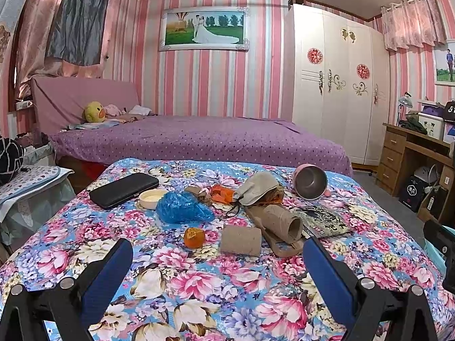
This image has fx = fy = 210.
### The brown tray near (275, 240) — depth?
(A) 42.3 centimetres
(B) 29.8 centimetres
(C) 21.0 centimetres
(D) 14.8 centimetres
(B) 29.8 centimetres

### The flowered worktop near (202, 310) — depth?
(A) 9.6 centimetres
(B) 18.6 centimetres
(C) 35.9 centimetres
(B) 18.6 centimetres

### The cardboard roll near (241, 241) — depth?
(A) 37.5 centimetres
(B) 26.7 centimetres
(B) 26.7 centimetres

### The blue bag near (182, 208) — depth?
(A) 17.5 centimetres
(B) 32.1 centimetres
(B) 32.1 centimetres

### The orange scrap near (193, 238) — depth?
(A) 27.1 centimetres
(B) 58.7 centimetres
(A) 27.1 centimetres

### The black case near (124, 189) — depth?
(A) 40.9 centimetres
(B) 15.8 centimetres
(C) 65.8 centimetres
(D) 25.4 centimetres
(A) 40.9 centimetres

